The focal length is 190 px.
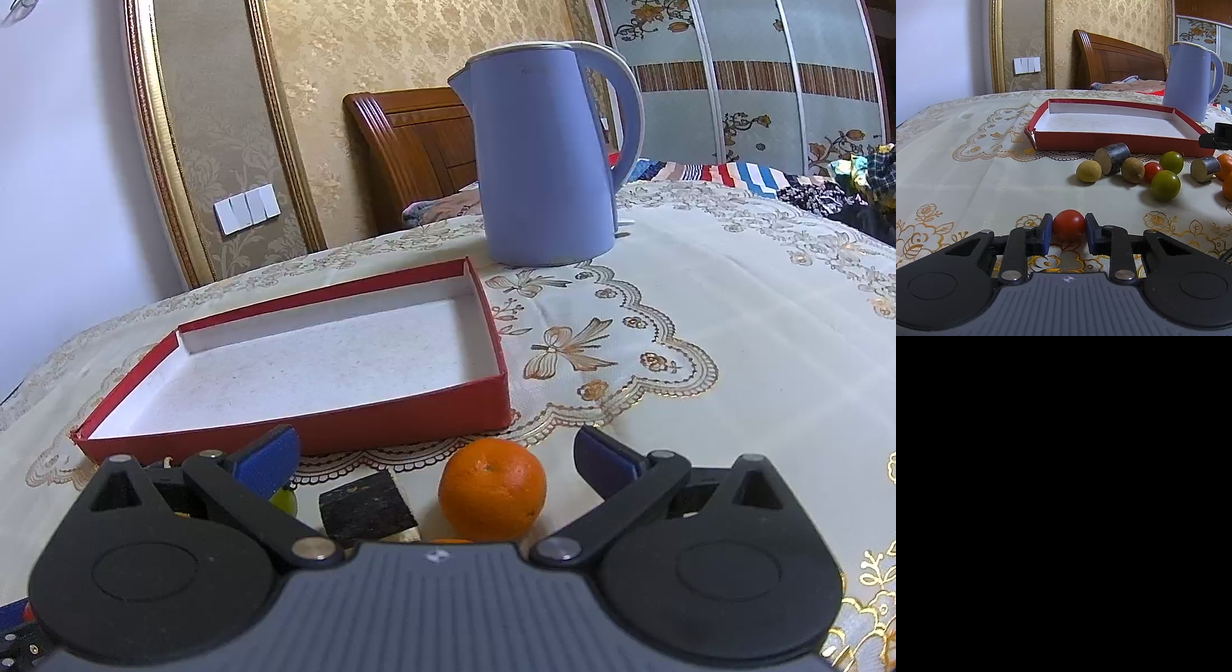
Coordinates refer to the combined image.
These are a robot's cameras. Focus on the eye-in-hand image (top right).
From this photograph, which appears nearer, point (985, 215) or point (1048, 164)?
point (985, 215)

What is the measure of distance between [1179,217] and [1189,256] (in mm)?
128

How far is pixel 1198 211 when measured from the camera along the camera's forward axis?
174mm

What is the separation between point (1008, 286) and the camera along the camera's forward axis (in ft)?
0.178

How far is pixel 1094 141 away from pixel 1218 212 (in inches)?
7.54

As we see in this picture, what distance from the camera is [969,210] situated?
178 mm

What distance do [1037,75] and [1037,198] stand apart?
1.024 m

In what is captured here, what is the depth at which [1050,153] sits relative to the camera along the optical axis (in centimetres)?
27.9

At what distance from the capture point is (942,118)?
467 millimetres

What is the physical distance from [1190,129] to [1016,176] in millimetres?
359

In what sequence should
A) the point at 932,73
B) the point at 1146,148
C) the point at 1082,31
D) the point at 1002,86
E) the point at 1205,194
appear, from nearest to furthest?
the point at 1205,194
the point at 1146,148
the point at 932,73
the point at 1002,86
the point at 1082,31

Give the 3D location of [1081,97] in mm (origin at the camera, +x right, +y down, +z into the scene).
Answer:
(55, -228, 596)

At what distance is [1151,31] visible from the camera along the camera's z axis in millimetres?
1808

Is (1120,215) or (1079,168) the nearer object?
(1120,215)

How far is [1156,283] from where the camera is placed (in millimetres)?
50

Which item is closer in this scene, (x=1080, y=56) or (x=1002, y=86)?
(x=1002, y=86)

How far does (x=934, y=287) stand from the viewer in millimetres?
45

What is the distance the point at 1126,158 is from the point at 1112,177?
2.9 cm

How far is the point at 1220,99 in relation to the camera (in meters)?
2.454

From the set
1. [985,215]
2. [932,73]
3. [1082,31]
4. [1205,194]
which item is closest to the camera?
[985,215]

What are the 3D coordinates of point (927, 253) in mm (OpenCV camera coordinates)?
(-121, 74, 126)

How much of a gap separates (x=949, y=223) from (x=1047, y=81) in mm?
1114

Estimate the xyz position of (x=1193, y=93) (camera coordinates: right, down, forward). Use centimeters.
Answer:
(36.3, -21.3, 42.7)
